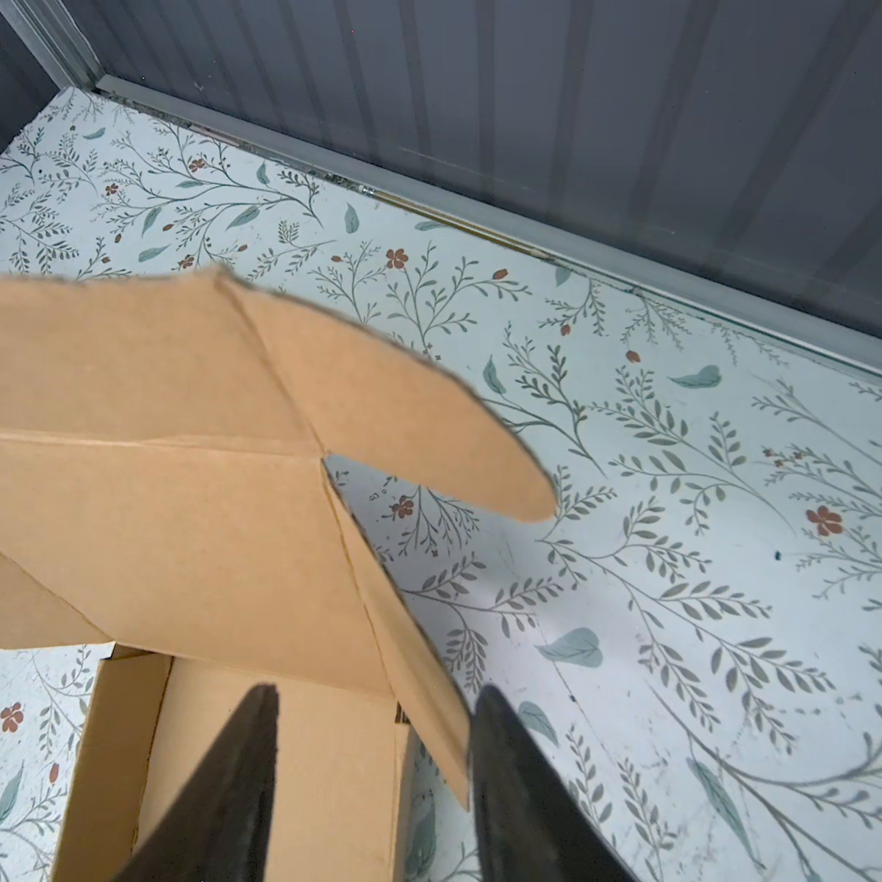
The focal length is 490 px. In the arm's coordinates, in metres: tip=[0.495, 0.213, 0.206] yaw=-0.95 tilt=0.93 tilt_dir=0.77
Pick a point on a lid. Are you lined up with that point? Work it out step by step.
Lid: pixel (151, 519)
Where the gripper would land if lowered vertically: (450, 699)
Gap right in the picture ≈ -0.071 m
Gap up in the picture ≈ 0.046 m
Picture right, in the arm's axes = (cos(yaw), sin(yaw)) = (cos(-0.95), sin(-0.95)) = (0.582, -0.813)
Picture up, in the arm's axes = (-sin(yaw), cos(yaw)) = (0.813, 0.582)
Move = gap right · picture right + gap up · picture up = -0.071 · (0.582, -0.813) + 0.046 · (0.813, 0.582) = (-0.004, 0.084) m
Target = tip + move = (0.495, 0.213) + (-0.004, 0.084) = (0.491, 0.297) m
Distance to move = √((-0.004)² + 0.084²) = 0.084 m
Lined up (within 0.02 m)? 0.084 ≥ 0.02, so no
